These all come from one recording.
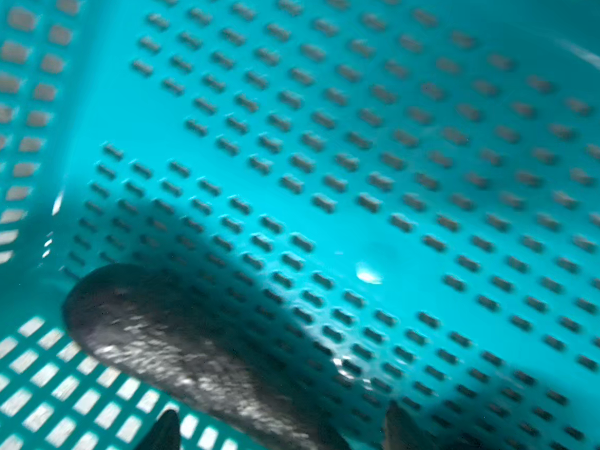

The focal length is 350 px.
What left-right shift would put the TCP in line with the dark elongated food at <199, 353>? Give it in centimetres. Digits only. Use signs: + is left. +3.2
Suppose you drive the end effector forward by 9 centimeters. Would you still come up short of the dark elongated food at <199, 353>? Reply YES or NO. NO
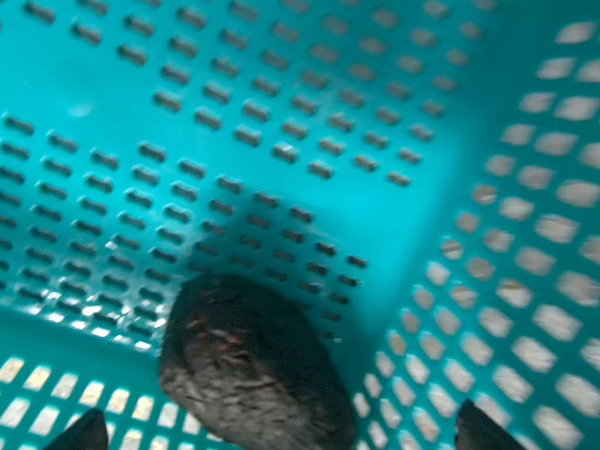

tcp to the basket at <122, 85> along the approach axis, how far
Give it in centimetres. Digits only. 7.1
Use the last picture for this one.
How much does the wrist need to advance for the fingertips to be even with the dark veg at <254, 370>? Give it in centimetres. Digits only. 2.3
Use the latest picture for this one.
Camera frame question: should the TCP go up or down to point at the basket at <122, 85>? up
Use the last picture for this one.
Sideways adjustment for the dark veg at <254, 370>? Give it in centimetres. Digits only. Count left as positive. +0.8
